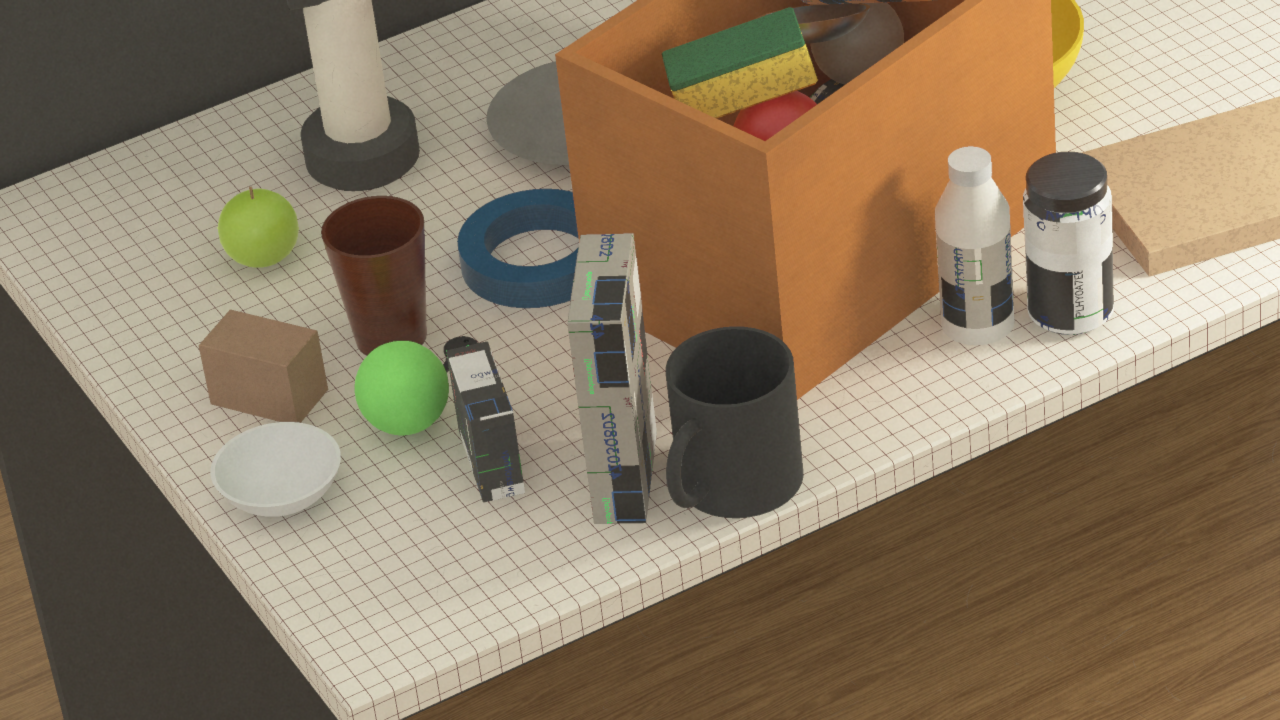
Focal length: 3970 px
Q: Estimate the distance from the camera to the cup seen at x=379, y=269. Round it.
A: The camera is 282cm from the cup seen at x=379, y=269.
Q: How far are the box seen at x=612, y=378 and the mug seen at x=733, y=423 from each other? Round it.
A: About 9cm.
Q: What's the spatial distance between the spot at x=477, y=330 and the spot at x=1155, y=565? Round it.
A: About 103cm apart.
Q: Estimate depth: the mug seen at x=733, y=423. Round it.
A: That's 266cm.
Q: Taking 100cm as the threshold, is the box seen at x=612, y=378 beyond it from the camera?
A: yep
